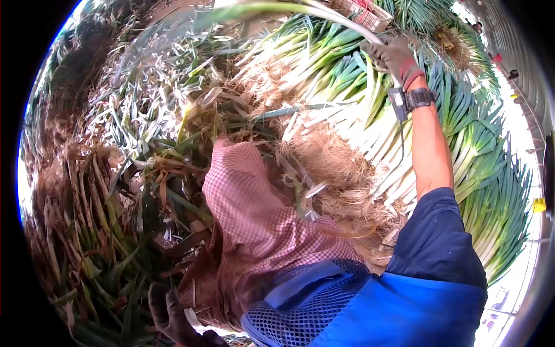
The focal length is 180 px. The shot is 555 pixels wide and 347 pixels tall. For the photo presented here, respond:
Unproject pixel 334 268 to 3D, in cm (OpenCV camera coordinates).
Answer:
(8.9, 18.5, 31.2)

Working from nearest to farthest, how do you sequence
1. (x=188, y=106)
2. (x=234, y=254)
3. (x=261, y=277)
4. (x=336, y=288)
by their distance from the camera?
(x=336, y=288) → (x=261, y=277) → (x=234, y=254) → (x=188, y=106)

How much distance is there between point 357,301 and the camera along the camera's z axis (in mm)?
177

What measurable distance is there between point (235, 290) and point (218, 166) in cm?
31.9

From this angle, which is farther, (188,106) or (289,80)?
(289,80)

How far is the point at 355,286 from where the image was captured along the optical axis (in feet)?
0.707

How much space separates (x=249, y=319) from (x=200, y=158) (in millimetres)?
619

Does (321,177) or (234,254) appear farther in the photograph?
(321,177)

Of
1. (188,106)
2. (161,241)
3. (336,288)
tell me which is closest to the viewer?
(336,288)

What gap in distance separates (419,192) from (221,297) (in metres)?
0.550

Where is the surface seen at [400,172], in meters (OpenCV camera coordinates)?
(0.372, -0.011, 0.510)

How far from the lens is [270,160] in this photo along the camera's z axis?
0.831m

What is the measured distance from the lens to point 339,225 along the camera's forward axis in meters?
0.764

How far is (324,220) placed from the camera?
55.7 centimetres

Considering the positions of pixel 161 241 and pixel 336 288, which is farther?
pixel 161 241

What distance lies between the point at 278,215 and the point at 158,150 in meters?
0.469

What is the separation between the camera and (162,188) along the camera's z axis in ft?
1.407

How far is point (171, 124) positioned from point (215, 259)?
555 mm

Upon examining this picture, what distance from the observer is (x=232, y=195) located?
0.351 m

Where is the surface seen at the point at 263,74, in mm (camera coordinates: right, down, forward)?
(-121, -477, 733)

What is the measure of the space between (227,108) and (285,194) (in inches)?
19.56

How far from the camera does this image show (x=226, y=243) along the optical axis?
424 millimetres

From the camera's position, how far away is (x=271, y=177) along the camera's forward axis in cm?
82.0
